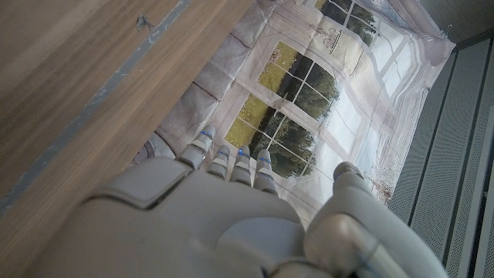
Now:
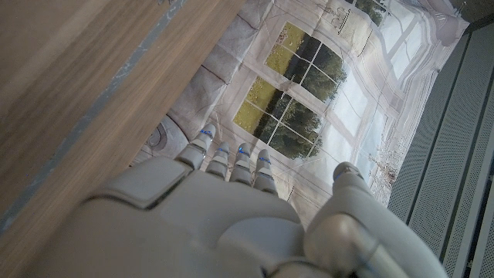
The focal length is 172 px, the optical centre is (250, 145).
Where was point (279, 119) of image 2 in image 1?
[271, 137]
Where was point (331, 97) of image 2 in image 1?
[324, 115]
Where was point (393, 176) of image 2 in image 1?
[388, 194]
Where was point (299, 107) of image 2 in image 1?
[292, 125]
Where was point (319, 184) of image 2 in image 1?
[313, 204]
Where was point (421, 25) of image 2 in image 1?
[410, 45]
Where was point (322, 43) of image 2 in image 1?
[314, 62]
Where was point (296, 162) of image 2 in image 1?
[289, 181]
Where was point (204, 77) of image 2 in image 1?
[196, 94]
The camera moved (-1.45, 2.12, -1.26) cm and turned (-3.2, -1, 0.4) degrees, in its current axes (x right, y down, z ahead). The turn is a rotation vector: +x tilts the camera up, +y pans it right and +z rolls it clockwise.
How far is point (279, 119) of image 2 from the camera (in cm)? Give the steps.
Match in image 1: (271, 137)
Lens distortion: small
With the camera's turn undone = (271, 137) rotated by (3.2, 1, -0.4) degrees = (274, 127)
Parallax in y = 127 - 119 = 8 px, too small to triangulate
Depth ~ 52.0 cm
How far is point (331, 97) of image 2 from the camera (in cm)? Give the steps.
Match in image 1: (324, 115)
Lens distortion: small
With the camera's turn undone = (324, 115) rotated by (3.2, 1, -0.4) degrees = (328, 104)
Parallax in y = 104 - 97 = 7 px, too small to triangulate
Depth ~ 53.9 cm
